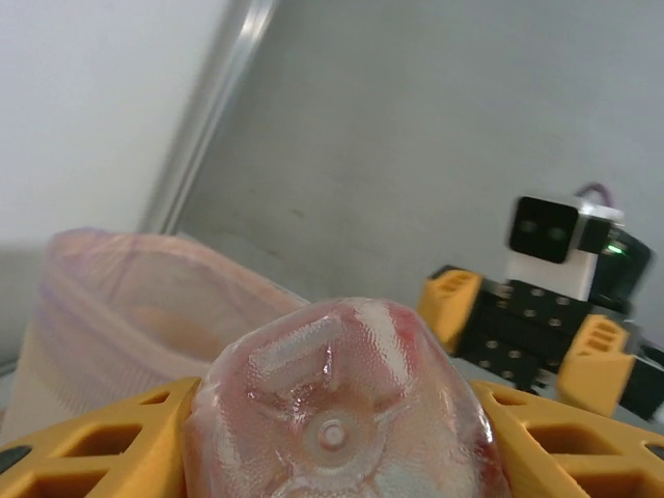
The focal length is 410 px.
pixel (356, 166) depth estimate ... 78.9 cm.
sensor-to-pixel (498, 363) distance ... 27.8 cm.
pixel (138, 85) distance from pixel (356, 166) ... 39.7 cm.
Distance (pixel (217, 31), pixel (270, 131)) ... 20.1 cm.
